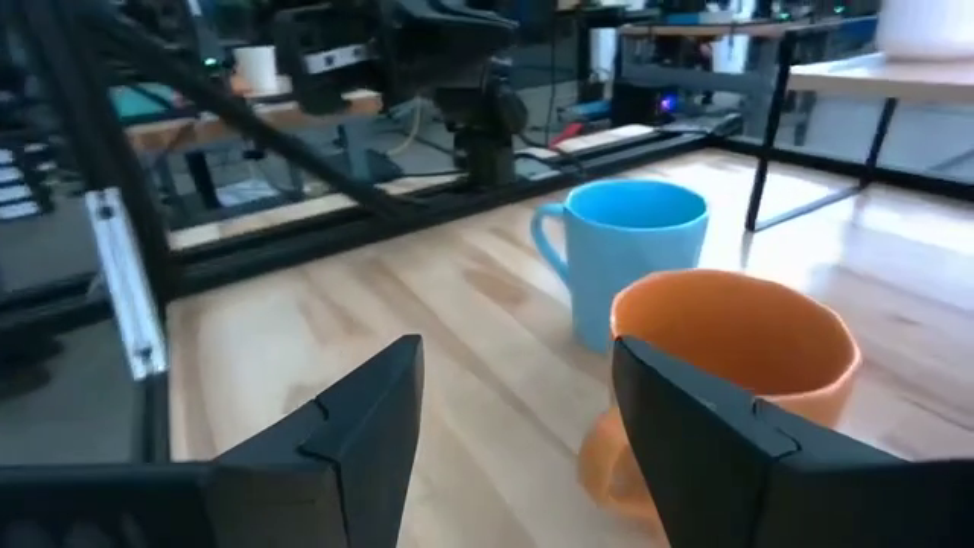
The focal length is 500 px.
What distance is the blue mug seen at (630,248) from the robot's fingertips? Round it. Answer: 18 cm
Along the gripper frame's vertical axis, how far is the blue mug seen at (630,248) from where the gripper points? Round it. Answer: 3 cm down
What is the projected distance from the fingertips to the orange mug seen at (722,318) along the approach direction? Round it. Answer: 11 cm
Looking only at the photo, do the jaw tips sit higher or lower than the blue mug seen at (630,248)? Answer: Lower
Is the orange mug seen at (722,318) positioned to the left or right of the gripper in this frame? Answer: Right
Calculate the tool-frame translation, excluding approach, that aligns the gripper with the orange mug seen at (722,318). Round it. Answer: 10 cm to the right / 4 cm down
